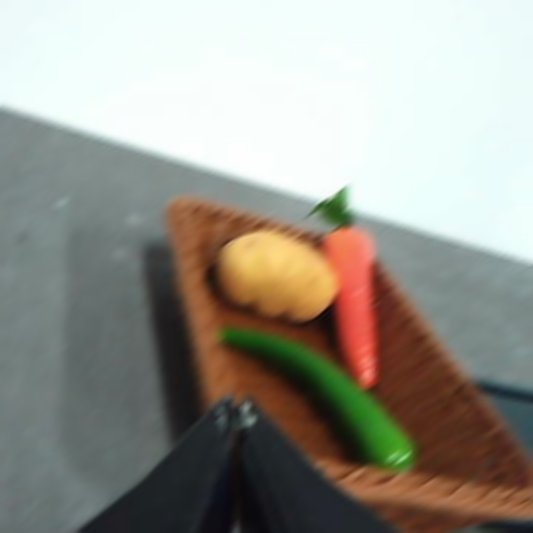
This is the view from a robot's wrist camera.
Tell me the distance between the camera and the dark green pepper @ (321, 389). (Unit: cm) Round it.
43
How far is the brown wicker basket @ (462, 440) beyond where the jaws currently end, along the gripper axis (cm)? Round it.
24
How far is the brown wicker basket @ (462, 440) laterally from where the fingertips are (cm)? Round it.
right by 14
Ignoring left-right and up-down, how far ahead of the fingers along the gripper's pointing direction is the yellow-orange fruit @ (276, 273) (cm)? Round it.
35
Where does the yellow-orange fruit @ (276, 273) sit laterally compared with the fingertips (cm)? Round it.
right by 3
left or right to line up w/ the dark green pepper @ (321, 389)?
right
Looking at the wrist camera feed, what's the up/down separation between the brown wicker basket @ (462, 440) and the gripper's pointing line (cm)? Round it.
down by 16
